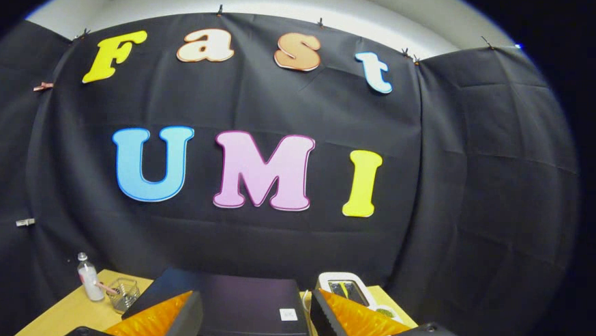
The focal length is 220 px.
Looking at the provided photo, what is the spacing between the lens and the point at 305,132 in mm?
845

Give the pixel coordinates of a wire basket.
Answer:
(123,294)

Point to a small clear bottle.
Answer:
(88, 278)

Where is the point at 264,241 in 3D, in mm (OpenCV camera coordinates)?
(-121, 311, 780)

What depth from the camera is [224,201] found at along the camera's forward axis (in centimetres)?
75.5

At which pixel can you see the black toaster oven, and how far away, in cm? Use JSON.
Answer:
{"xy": [232, 321], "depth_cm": 27.2}

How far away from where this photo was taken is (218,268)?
0.729m

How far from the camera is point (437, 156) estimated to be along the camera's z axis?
963 millimetres

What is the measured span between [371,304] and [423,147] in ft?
2.917

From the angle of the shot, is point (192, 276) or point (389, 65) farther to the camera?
point (389, 65)

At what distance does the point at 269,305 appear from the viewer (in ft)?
1.109

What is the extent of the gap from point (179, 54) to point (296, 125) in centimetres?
60.7

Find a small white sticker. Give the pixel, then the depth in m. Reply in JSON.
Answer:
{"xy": [288, 314], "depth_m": 0.316}

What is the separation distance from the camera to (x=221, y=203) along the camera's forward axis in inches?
29.60

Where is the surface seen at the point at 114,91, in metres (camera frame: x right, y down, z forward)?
(-0.721, -0.421, 0.646)

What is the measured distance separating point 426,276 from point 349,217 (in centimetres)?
62.4

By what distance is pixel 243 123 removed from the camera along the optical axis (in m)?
0.785

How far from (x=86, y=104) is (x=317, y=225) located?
45.96 inches

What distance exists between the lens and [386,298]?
63.2cm
